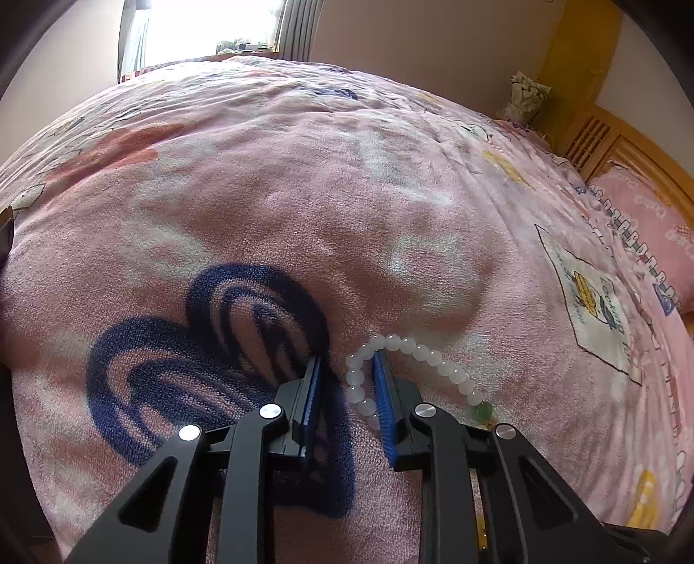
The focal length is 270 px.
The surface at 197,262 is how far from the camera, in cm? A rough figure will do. About 11 centimetres.
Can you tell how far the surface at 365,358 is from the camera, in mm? About 111 millimetres.
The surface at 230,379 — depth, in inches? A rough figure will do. About 4 inches.
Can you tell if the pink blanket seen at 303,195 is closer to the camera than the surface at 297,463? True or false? False.
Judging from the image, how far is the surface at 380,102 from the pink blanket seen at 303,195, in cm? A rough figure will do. About 45 centimetres.
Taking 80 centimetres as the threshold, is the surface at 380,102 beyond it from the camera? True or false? False.
